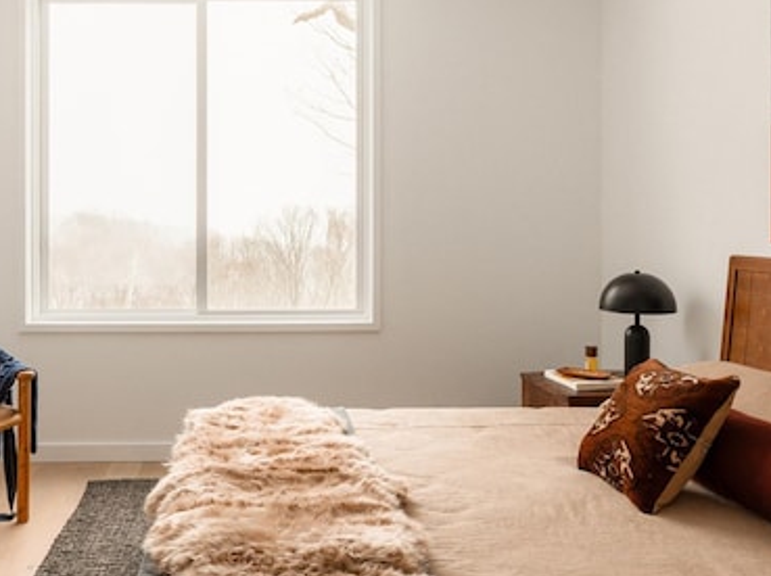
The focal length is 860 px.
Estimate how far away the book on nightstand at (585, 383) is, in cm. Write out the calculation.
Endpoints: (543, 373), (621, 381)
True span ≈ 32.5 cm
Span in the image = √((621 - 543)² + (381 - 373)²) = 78 px
Depth = focal length · true span / span in the image = 860 · 32.5 / 78 = 358.3 cm
